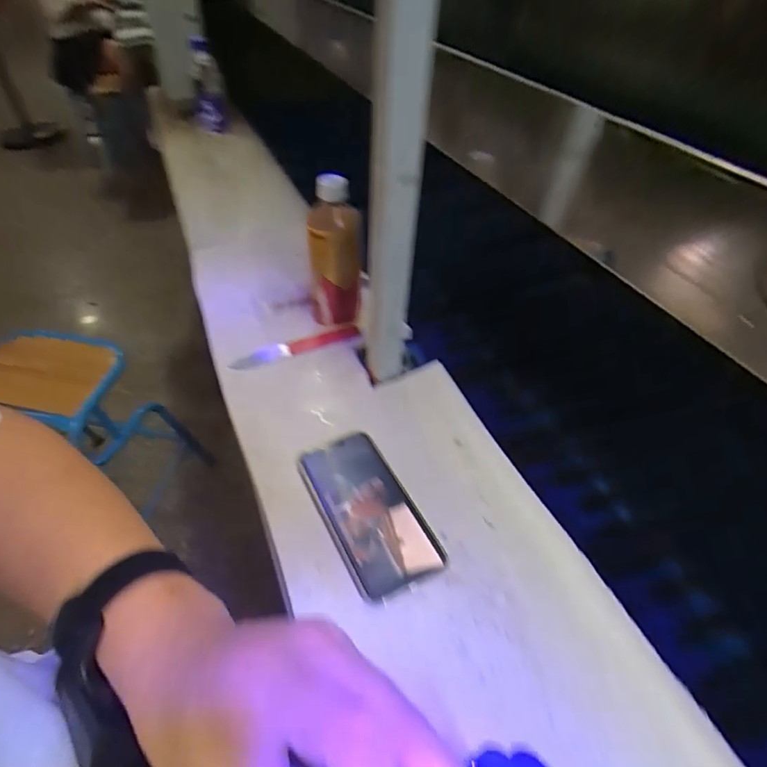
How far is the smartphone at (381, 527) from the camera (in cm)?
44.1
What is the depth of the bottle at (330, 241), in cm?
58.8
